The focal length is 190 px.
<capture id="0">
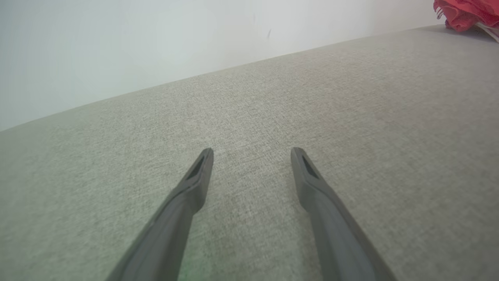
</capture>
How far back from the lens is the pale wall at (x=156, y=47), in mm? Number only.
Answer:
381
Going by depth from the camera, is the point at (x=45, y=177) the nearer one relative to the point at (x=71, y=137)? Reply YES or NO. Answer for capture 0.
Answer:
YES.
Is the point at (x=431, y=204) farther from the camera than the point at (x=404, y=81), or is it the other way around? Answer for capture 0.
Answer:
point at (x=404, y=81)
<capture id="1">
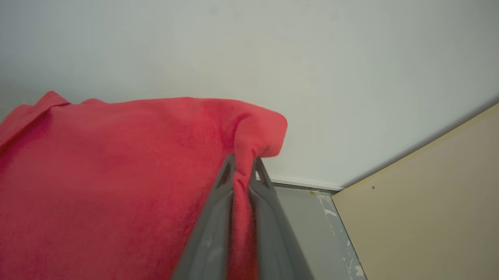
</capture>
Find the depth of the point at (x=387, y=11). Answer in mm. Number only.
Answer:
310
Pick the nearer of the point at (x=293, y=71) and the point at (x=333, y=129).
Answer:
point at (x=293, y=71)
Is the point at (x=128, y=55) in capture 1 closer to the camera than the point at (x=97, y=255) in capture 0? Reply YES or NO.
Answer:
NO.
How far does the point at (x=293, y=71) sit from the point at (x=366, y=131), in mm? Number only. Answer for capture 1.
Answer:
307
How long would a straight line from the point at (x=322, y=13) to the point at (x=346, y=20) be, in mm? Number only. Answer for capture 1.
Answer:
46
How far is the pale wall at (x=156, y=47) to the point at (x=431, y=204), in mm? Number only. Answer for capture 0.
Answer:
468
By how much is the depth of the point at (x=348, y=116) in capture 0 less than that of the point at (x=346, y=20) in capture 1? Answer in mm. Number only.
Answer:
169
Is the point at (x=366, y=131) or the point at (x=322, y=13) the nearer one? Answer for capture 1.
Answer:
point at (x=322, y=13)
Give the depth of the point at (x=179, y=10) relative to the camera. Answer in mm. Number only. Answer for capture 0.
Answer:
359
